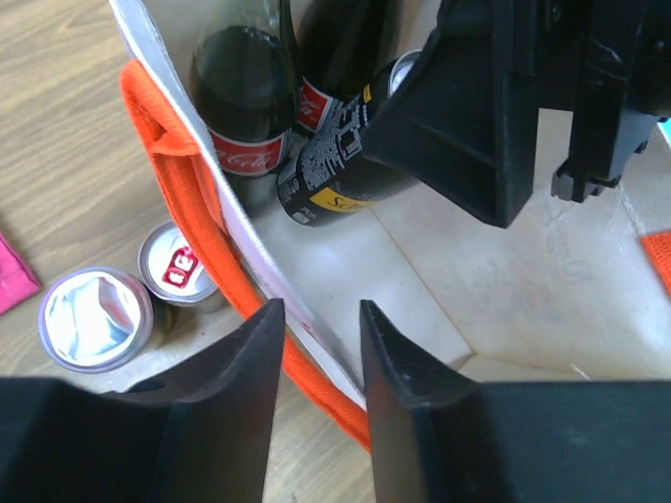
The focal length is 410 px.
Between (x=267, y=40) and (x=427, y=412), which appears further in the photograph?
(x=267, y=40)

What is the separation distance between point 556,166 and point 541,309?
0.369 ft

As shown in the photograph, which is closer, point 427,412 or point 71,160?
point 427,412

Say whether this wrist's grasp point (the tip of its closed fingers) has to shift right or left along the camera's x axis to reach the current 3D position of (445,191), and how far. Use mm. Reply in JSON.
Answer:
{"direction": "right", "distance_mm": 47}

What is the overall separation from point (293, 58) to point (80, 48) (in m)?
0.302

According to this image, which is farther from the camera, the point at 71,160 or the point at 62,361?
the point at 71,160

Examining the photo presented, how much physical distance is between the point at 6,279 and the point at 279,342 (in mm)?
315

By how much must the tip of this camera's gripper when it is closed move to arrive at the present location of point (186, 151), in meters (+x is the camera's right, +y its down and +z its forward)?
(-0.046, -0.055, -0.009)

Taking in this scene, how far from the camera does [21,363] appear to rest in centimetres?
32.7

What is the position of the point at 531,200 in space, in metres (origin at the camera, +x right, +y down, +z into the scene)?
(0.123, -0.036, 0.260)

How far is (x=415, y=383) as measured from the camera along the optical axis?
75mm

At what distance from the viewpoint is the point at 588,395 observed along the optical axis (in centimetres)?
3.2

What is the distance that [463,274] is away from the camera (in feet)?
1.176

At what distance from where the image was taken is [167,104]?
13.6 cm

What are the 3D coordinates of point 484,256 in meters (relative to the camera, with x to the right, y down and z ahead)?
(0.115, 0.000, 0.323)

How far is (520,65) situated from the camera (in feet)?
0.316

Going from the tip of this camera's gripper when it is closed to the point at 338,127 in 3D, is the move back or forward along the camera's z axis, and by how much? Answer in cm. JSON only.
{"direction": "forward", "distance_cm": 6.9}

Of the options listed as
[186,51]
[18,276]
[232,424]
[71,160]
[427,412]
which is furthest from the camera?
[71,160]

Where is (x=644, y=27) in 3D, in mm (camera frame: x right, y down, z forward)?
(66, -49, 88)

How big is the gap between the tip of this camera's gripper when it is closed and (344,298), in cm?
24.9

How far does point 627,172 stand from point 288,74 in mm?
175

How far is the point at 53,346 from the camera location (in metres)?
0.207

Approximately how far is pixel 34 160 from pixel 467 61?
384 millimetres

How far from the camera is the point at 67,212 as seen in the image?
35.4cm

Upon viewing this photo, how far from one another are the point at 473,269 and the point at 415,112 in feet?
0.722

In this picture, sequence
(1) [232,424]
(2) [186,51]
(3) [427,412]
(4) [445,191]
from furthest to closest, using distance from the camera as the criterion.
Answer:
1. (2) [186,51]
2. (4) [445,191]
3. (1) [232,424]
4. (3) [427,412]

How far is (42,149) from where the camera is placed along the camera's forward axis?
359 mm
